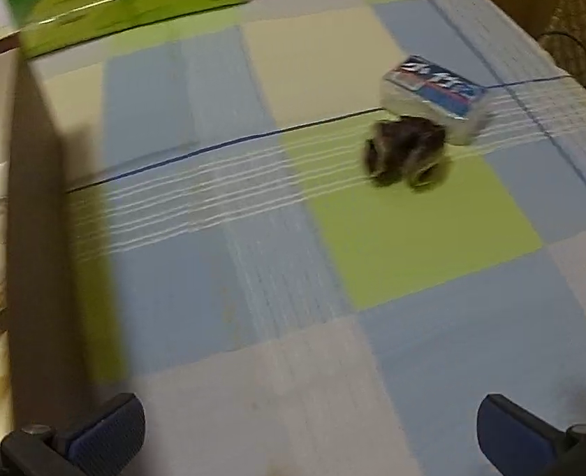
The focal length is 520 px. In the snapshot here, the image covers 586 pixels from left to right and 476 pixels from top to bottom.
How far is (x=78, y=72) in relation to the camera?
0.484m

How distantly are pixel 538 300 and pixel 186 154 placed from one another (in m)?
0.281

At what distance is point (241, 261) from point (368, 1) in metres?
0.365

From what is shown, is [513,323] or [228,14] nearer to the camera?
[513,323]

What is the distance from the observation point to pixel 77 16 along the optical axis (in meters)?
0.489

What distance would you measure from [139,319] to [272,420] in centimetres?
10.7

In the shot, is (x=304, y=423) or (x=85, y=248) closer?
(x=304, y=423)

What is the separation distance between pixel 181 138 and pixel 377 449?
0.282 metres

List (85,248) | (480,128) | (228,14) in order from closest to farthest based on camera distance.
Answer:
(85,248), (480,128), (228,14)

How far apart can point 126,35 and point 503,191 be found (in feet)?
1.352

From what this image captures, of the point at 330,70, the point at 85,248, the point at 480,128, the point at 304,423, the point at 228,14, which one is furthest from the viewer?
the point at 228,14

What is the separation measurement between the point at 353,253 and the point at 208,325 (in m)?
0.105

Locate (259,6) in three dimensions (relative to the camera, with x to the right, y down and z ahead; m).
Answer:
(-0.039, -0.257, 0.539)

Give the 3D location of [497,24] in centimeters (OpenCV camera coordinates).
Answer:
(22.4, -24.1, 51.6)

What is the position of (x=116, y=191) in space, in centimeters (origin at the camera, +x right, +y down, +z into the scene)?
(-13.5, -3.7, 38.3)

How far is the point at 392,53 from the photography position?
478mm

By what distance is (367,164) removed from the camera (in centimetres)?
37.8

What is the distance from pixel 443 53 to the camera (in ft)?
1.567

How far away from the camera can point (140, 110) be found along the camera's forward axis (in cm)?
43.8

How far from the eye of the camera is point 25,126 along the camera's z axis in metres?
0.302

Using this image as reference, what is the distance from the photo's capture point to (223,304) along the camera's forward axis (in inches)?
12.66

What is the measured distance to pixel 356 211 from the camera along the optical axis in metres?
0.362

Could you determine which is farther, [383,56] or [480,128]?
[383,56]
